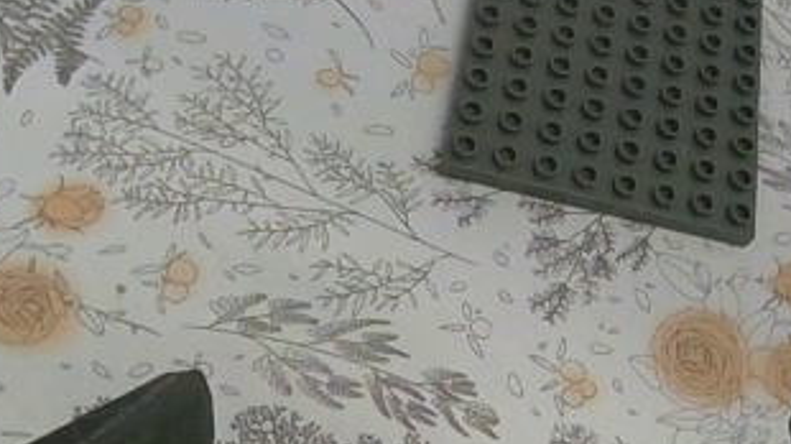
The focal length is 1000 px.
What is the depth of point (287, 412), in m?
0.335
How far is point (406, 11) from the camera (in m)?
0.411
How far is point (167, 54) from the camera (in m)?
0.378
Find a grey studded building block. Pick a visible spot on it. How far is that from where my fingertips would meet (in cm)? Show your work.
Where the fingertips would meet: at (504, 403), depth ≈ 14.9 cm
Grey studded building block: at (611, 82), depth ≈ 40.9 cm
Ahead = object depth - fingertip depth = 40.9 - 14.9 = 26.0 cm
Right of the fingertips ≈ 4.1 cm
Down from the fingertips ≈ -9.9 cm
Distance = √(ahead² + right² + down²) = √(26.0² + 4.1² + (-9.9)²) = 28.1 cm
